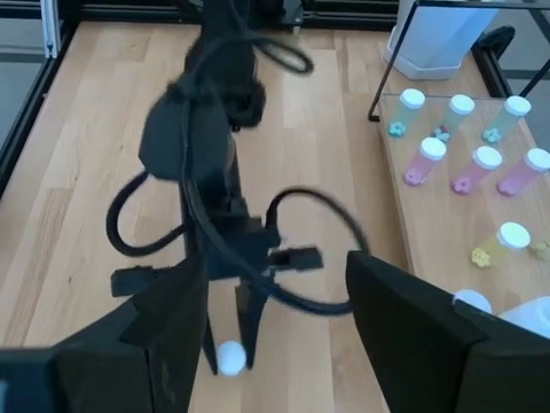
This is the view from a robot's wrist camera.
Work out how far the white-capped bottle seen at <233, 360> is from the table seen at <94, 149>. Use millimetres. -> Approx. 364 mm.
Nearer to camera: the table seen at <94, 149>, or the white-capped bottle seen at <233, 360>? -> The white-capped bottle.
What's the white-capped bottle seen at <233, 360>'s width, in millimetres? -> Approx. 25 mm.
